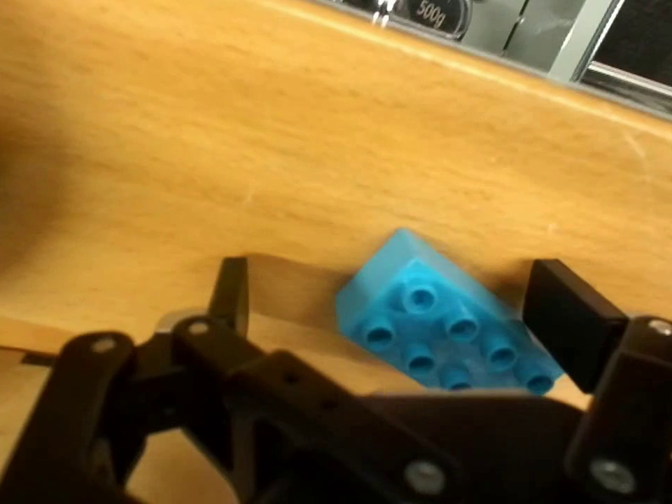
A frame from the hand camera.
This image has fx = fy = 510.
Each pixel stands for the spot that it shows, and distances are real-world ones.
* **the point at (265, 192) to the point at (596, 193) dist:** 96 millimetres
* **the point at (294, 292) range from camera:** 167 millimetres
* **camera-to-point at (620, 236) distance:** 164 millimetres
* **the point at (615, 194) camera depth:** 156 millimetres
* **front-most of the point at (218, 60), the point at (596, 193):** The point at (218, 60)
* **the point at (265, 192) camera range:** 148 millimetres
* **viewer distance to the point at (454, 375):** 160 millimetres
